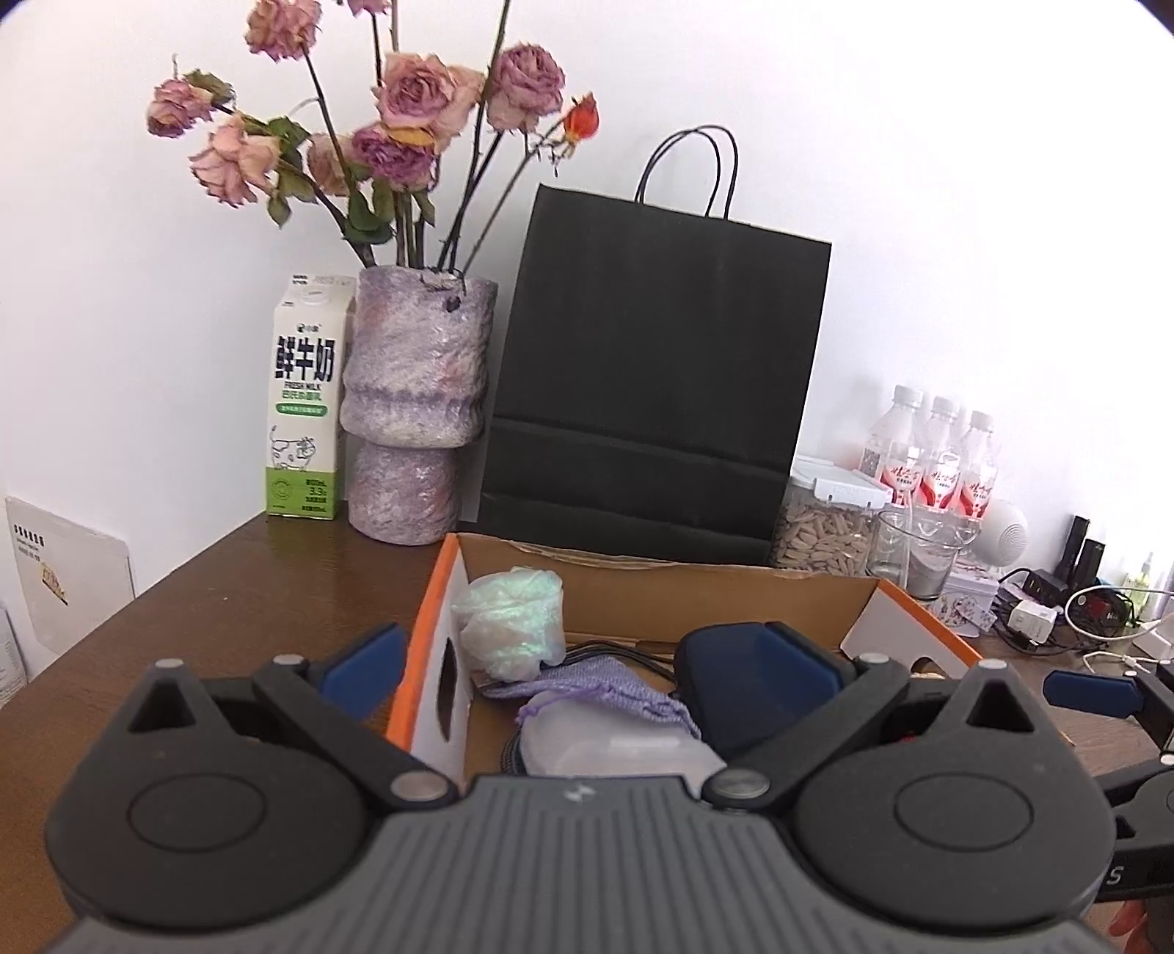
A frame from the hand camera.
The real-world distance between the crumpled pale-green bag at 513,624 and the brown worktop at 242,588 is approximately 0.24 meters.
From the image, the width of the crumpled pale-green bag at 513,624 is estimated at 0.06 meters.
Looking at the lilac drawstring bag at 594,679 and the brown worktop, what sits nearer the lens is the lilac drawstring bag.
